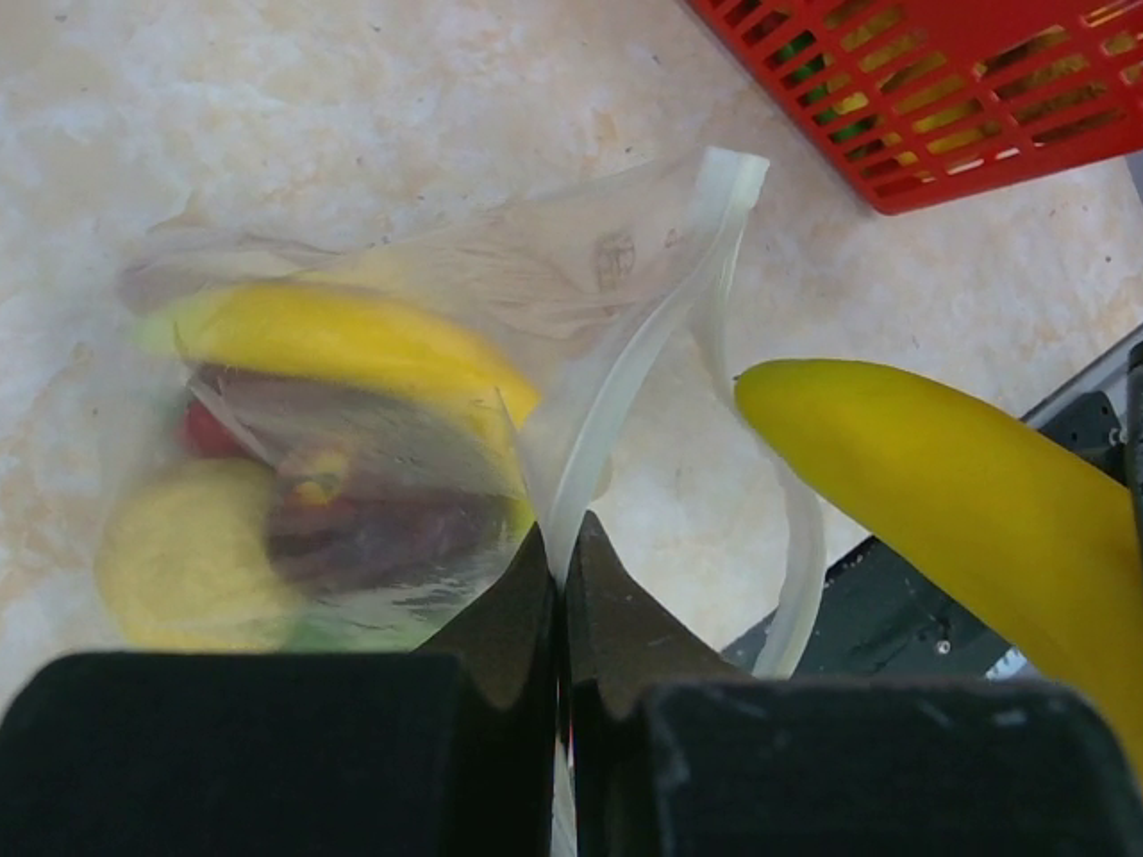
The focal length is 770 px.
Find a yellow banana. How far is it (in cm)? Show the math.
Position in the image: (999, 513)
Edges: (967, 608), (1101, 476)
Size in the image = √((1101 - 967)² + (608 - 476)²) = 188 px
Actual size ≈ 3.3 cm
Distance = focal length · actual size / size in the image = 770 · 3.3 / 188 = 13.5 cm
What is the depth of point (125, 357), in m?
0.314
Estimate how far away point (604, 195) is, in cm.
40.4
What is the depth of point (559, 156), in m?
0.402
